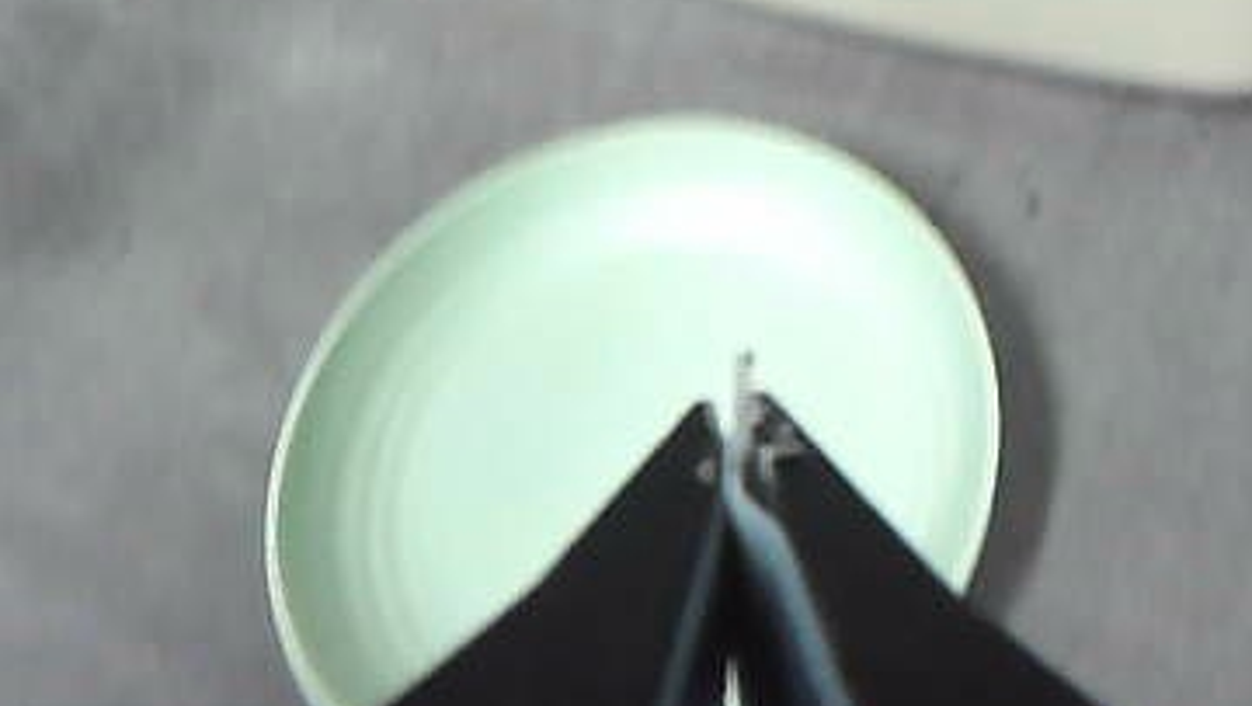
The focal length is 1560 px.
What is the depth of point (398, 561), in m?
0.425
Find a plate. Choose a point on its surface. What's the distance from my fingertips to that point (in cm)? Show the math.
Where the fingertips would meet: at (736, 440), depth ≈ 13.4 cm
Plate: at (582, 297), depth ≈ 45.4 cm
Ahead = object depth - fingertip depth = 45.4 - 13.4 = 32.0 cm
Right of the fingertips ≈ -4.5 cm
Down from the fingertips ≈ 2.0 cm
Straight-line distance = √(ahead² + right² + down²) = √(32.0² + (-4.5)² + 2.0²) = 32.4 cm
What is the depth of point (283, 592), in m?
0.411
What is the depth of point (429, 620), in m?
0.414
